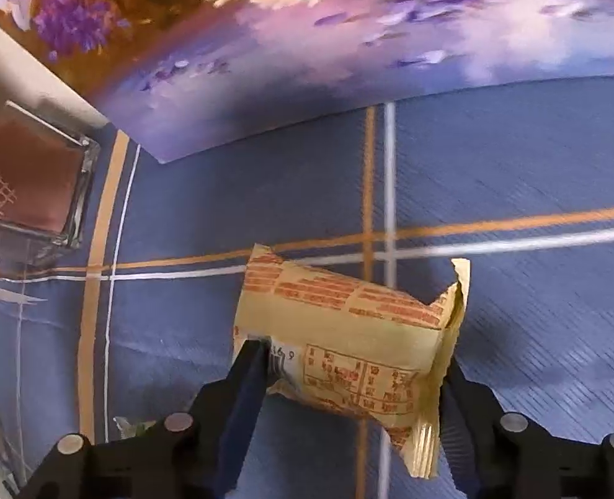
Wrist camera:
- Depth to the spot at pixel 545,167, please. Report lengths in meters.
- 0.121 m
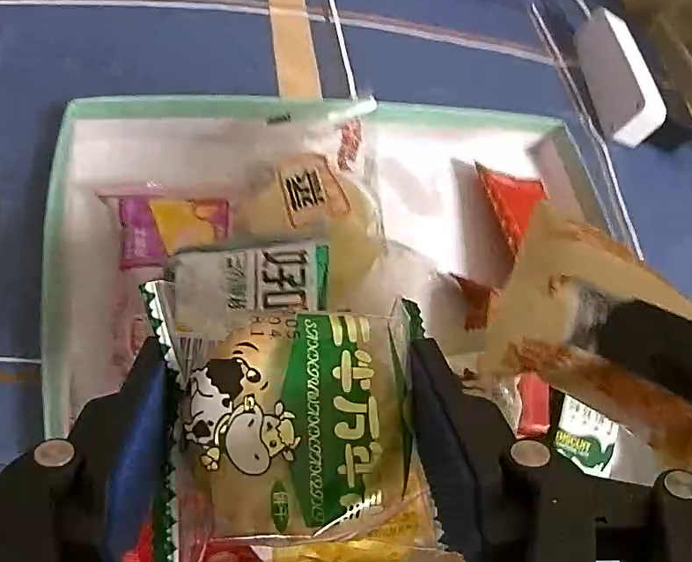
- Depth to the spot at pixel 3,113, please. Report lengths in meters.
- 0.230 m
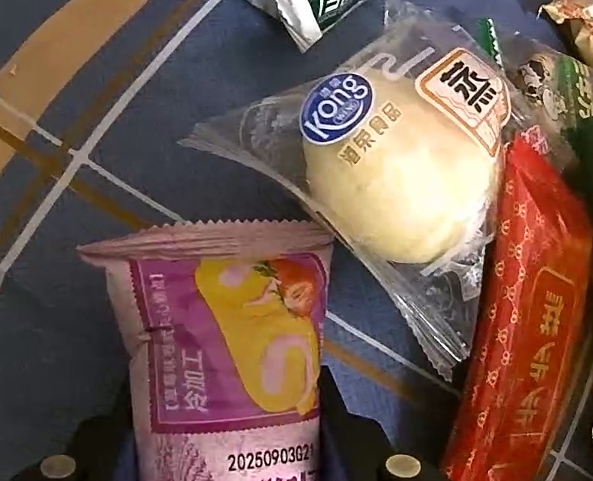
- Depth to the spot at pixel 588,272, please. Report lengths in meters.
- 0.143 m
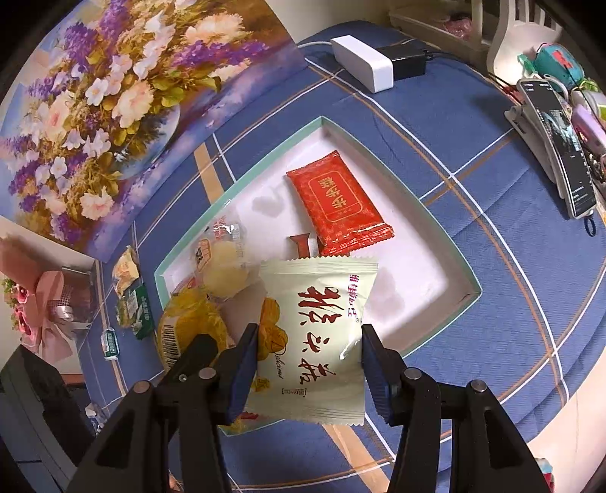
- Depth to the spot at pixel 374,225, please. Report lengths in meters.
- 0.176 m
